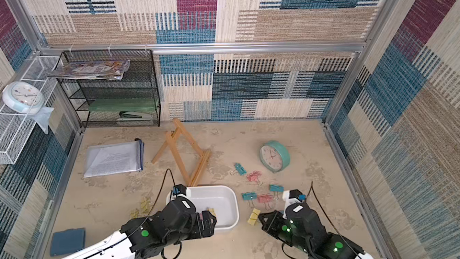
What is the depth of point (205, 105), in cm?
119.5
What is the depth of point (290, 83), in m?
1.114
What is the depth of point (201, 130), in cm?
119.9
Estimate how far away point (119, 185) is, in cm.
102.4
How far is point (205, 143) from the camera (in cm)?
115.6
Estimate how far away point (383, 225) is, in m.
0.924
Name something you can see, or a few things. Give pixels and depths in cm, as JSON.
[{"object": "teal binder clip", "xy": [240, 169], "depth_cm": 104.4}, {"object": "wooden easel stand", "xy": [171, 136], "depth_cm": 87.4}, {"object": "magazine on shelf top", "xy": [107, 69], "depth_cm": 87.9}, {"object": "black stapler on shelf", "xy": [124, 116], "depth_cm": 112.7}, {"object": "white wire mesh basket", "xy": [26, 98], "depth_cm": 76.8}, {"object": "black mesh shelf rack", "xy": [98, 102], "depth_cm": 111.6}]
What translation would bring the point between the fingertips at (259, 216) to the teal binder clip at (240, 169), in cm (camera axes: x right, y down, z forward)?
-1.7, -12.4, 23.5
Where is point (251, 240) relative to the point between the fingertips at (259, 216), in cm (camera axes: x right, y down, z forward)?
-1.1, 10.2, 7.3
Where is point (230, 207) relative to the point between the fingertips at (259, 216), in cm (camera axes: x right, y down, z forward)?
-7.3, 0.4, 13.5
